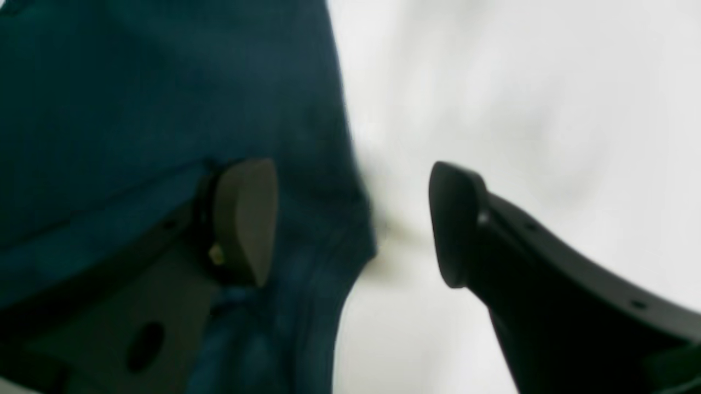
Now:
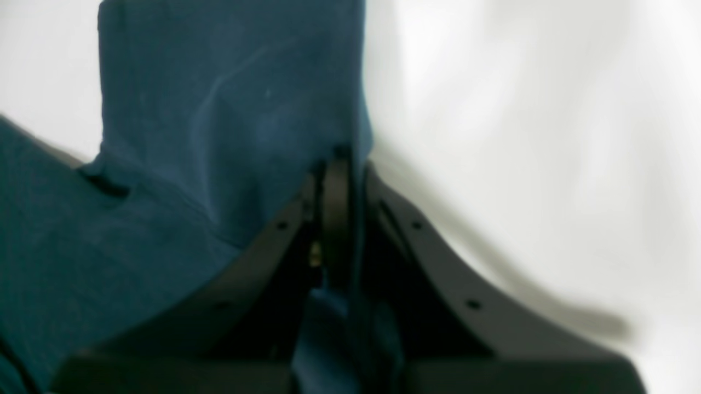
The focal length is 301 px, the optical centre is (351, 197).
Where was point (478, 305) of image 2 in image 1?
on the gripper
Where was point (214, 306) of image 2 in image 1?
on the gripper
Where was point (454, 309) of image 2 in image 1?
on the gripper
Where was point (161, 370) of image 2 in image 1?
on the gripper
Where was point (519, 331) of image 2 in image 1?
on the gripper
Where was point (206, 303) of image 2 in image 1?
on the gripper
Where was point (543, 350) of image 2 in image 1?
on the gripper
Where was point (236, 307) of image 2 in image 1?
on the gripper
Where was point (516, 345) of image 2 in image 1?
on the gripper
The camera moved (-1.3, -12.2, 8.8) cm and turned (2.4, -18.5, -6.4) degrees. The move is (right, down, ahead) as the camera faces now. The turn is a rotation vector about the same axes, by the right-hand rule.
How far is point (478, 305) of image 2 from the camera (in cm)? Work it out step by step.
In image 1: it moves with the camera, so can't triangulate
Depth: about 5.8 cm
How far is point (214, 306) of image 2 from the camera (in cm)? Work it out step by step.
In image 1: it moves with the camera, so can't triangulate
Depth: about 5.7 cm
